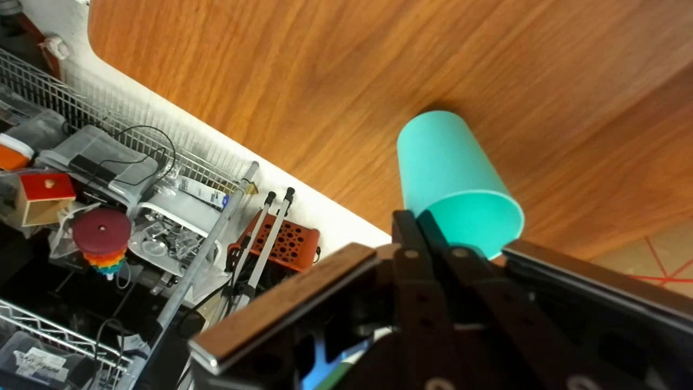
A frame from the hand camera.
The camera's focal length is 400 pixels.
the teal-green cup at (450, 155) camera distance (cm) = 17.0
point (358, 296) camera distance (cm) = 11.5
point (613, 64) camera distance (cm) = 17.5
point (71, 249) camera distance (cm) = 115.7
